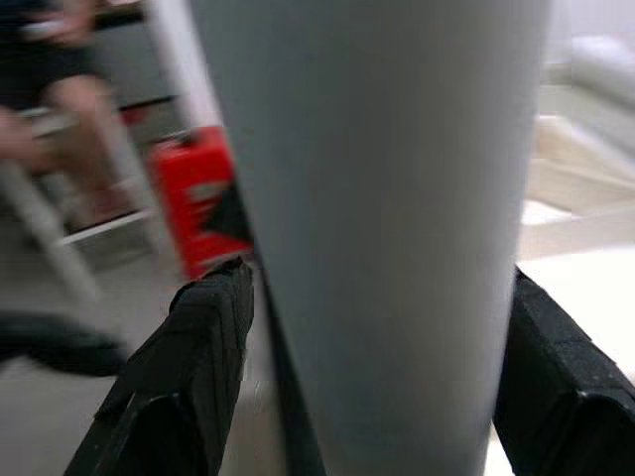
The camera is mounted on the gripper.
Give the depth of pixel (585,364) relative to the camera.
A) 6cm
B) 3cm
A) 6cm

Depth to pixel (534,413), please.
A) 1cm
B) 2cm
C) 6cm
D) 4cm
C) 6cm

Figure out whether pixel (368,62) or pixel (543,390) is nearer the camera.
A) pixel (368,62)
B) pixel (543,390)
A) pixel (368,62)

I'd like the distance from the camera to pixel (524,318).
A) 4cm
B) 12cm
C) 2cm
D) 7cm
D) 7cm

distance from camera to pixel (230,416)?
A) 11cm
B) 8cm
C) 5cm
B) 8cm

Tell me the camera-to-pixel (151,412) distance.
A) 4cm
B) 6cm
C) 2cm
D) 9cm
B) 6cm

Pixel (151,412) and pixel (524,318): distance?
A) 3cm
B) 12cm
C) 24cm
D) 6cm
D) 6cm

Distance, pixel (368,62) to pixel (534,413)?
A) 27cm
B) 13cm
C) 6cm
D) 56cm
C) 6cm

